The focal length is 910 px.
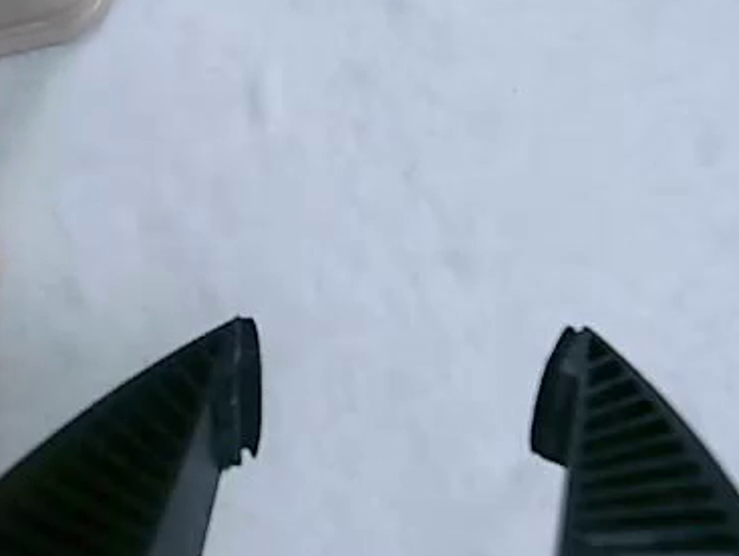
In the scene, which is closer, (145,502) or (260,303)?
(145,502)

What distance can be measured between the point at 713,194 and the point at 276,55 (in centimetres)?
11.3

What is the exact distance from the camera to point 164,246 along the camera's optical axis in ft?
0.749

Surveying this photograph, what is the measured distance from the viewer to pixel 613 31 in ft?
0.749

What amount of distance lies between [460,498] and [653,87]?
0.361 ft

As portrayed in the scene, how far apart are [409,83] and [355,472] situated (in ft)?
0.320

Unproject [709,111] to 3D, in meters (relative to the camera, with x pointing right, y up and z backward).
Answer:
(0.082, 0.040, -0.224)

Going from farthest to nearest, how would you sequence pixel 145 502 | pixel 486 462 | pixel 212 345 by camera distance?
pixel 486 462 → pixel 212 345 → pixel 145 502

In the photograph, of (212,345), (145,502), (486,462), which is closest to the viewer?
(145,502)

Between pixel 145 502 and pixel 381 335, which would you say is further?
pixel 381 335

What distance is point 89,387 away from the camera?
225 millimetres

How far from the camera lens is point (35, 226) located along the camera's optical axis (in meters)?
0.231

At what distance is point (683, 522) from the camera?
9.5 cm

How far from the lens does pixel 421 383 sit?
22.0 cm

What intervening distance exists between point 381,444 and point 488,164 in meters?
0.073

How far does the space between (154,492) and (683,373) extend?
0.152 meters

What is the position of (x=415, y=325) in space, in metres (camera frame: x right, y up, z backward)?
(0.011, -0.011, -0.222)

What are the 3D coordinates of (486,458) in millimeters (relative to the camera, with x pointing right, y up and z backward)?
(27, -42, -217)

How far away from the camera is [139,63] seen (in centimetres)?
23.5

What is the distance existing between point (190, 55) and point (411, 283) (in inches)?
3.30

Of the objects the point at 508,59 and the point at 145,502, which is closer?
the point at 145,502

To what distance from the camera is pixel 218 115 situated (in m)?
0.232

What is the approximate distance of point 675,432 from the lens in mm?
111
